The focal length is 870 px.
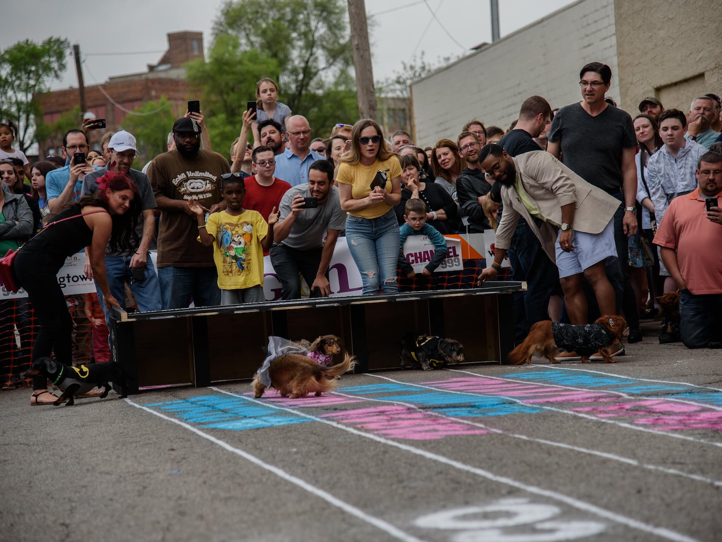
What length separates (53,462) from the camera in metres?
4.91

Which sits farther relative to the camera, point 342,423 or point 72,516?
point 342,423

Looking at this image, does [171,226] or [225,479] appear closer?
[225,479]

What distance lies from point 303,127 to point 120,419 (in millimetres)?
4621

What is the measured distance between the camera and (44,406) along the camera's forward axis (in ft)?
23.8

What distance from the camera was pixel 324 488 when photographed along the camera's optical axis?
149 inches

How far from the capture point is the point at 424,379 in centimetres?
722

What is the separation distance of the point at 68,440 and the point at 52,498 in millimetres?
1425

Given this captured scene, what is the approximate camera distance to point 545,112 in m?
8.32

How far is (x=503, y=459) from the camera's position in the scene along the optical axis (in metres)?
4.06

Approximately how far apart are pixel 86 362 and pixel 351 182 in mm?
3891

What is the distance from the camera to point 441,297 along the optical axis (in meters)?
7.81

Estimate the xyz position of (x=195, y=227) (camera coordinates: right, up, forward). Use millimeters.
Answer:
(-1598, 424, 8377)

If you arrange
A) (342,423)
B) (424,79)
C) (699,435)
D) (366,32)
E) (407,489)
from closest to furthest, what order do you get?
(407,489), (699,435), (342,423), (366,32), (424,79)

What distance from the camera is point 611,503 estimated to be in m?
3.36

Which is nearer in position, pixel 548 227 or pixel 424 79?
pixel 548 227

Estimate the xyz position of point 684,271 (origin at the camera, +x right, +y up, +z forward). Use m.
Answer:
(3.08, -0.01, 8.20)

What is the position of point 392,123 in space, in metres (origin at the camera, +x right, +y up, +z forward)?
(2.00, 9.44, 55.48)

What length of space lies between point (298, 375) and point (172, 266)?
8.03 feet

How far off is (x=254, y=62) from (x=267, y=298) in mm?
47632

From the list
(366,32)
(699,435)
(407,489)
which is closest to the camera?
(407,489)

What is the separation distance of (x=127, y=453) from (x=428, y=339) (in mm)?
3597

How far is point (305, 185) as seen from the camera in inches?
334
